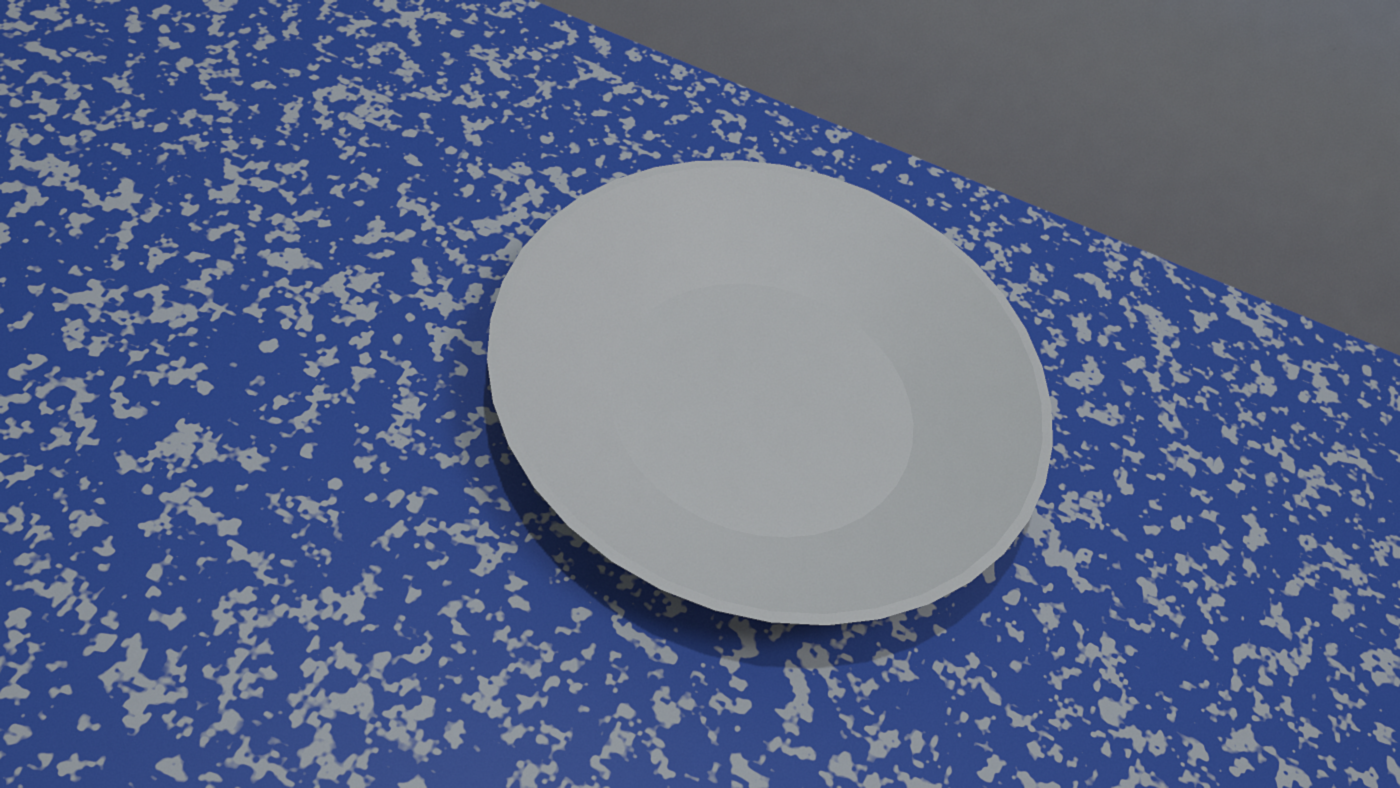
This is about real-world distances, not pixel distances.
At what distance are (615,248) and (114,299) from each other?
0.470ft

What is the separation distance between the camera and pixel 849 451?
0.375m

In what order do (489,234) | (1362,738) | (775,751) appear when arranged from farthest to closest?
(489,234)
(1362,738)
(775,751)

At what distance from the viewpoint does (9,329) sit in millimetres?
355

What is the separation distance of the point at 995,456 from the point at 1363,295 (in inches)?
12.74

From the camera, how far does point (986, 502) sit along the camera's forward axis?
0.356 m

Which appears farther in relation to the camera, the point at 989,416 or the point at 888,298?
the point at 888,298

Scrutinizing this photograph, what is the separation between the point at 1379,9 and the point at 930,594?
1.092 feet

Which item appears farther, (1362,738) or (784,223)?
(784,223)

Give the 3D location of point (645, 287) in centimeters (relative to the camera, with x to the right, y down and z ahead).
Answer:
(-1.7, -3.2, 39.5)

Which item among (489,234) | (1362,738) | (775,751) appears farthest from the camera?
(489,234)

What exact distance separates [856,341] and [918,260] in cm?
3.3

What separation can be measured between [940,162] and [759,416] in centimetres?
29.9

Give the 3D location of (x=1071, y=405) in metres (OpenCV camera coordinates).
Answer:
(0.116, 0.004, 0.406)

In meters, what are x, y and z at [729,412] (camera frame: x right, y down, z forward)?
(0.009, 0.005, 0.376)

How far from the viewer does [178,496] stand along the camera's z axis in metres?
0.334

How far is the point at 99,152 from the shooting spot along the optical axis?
15.65 inches

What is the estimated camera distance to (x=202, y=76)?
0.424 m

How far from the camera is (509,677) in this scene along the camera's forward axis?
0.321m

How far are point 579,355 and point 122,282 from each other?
13.2cm

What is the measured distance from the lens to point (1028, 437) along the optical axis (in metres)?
0.368

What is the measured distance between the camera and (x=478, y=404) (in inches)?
14.45
